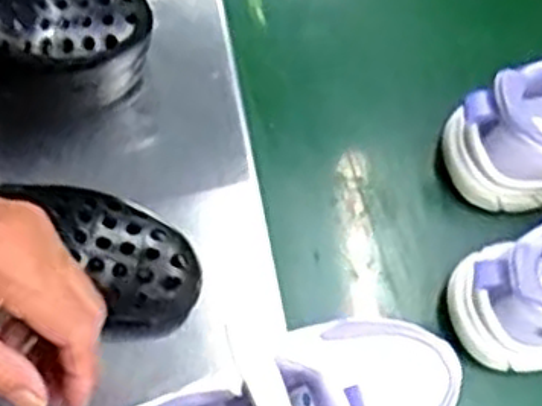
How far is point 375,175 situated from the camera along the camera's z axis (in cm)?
71.0

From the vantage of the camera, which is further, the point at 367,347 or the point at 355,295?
the point at 355,295

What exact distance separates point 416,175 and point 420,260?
6.5 cm

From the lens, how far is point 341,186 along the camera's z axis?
708mm

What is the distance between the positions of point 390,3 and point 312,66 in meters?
0.09

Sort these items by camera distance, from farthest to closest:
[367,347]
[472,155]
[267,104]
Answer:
[267,104] > [472,155] > [367,347]

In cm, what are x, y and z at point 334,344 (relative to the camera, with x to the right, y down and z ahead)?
(3.7, 8.4, 58.1)

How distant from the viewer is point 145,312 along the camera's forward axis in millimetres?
610

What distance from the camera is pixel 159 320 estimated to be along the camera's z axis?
620mm

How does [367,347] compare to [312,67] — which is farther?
[312,67]

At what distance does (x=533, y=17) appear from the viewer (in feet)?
2.41

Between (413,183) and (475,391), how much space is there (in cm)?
15.3

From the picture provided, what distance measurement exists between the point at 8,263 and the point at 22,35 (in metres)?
0.23

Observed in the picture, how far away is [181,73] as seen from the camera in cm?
70.5

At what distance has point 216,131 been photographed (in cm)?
69.1

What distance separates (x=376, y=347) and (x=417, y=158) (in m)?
0.18

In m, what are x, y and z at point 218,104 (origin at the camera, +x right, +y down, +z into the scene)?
(-0.037, -0.069, 0.689)

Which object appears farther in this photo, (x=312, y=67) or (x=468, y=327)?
(x=312, y=67)

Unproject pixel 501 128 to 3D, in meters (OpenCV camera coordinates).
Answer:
(0.142, -0.046, 0.621)

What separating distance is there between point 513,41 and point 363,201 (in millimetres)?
161

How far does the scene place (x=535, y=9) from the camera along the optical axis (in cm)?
74.0

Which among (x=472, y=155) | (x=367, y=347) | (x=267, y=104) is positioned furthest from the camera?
(x=267, y=104)

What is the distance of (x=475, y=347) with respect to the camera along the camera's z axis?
25.15 inches
